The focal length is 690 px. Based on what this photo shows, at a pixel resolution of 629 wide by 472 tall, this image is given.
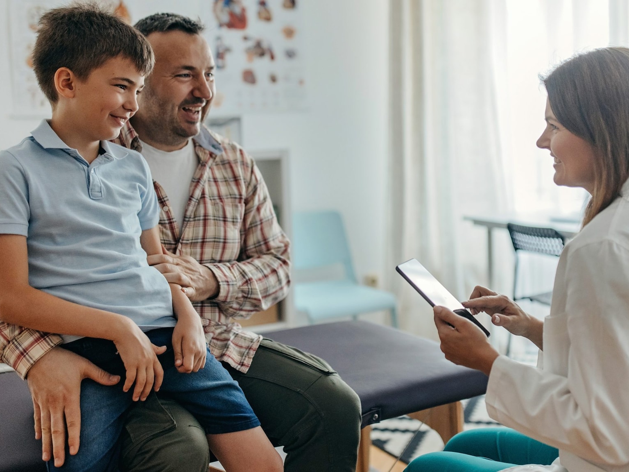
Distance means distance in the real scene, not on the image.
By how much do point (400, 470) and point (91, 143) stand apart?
143cm

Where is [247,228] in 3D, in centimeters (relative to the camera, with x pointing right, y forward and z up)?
(-17, 174, 2)

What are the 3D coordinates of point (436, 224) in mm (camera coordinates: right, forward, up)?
(661, 3694, 61)

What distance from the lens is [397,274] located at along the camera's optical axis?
154 inches

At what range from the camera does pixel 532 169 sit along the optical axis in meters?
3.32

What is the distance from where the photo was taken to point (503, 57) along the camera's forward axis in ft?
11.0

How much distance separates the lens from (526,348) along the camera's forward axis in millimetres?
3399

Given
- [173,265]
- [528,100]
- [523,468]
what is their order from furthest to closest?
[528,100] > [173,265] > [523,468]

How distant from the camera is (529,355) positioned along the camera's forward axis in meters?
3.33

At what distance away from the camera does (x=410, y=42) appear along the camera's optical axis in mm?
3749

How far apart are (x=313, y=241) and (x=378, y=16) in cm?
137

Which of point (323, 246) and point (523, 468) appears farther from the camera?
point (323, 246)

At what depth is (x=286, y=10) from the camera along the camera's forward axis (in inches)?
145

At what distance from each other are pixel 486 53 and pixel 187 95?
7.07 feet

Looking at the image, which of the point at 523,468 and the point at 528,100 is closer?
the point at 523,468

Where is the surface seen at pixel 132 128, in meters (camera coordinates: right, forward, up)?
(-0.42, 1.62, 0.25)

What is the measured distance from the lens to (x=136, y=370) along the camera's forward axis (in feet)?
3.88

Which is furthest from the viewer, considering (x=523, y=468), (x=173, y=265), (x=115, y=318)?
(x=173, y=265)

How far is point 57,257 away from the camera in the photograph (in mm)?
1202

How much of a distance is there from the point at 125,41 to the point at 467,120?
2505 mm

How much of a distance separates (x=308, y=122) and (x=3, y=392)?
249 centimetres

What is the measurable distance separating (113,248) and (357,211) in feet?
9.19

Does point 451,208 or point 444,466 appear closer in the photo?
point 444,466
